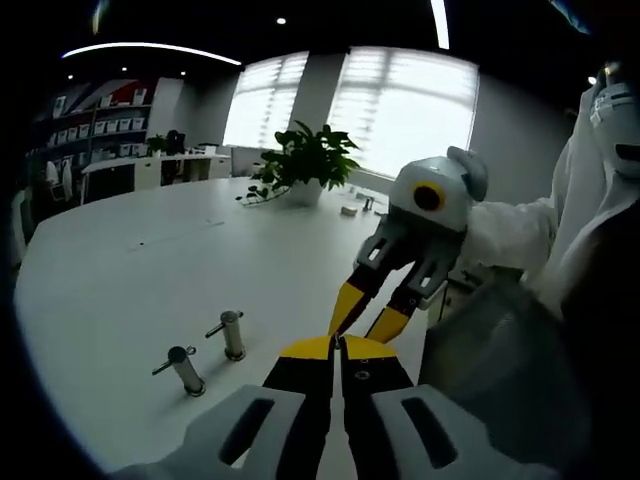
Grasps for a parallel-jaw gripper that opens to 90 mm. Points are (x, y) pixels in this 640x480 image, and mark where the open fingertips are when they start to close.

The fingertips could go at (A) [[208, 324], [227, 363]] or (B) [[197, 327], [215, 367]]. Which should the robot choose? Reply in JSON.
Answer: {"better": "A", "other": "blocked"}

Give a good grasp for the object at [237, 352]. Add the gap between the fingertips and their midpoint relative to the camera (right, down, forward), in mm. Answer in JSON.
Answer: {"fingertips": [[216, 323], [251, 344]], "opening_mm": 52, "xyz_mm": [-114, 101, 205]}

